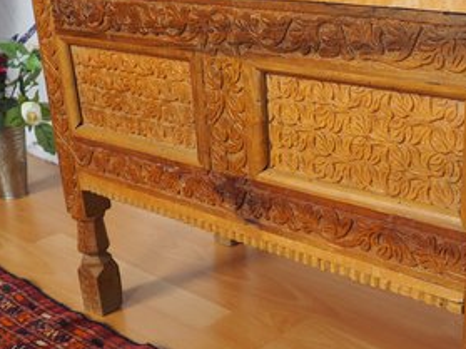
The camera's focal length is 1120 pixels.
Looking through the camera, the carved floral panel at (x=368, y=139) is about 124 cm away.
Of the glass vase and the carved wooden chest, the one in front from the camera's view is the carved wooden chest.
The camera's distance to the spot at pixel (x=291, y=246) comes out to 135 cm.
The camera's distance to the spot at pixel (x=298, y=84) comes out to 127 cm.
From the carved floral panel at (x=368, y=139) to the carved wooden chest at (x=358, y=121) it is 2 cm.
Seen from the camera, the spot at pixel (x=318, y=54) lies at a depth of 122 cm.
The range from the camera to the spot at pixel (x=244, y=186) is 137 cm.
